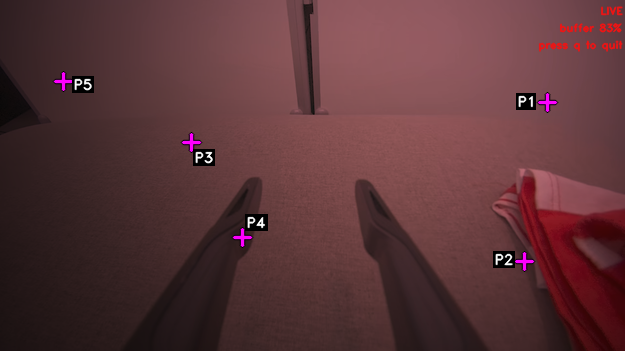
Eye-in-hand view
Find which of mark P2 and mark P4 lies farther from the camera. Mark P2.
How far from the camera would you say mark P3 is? 32.1 cm.
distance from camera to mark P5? 69.8 cm.
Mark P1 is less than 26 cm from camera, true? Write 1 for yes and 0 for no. 0
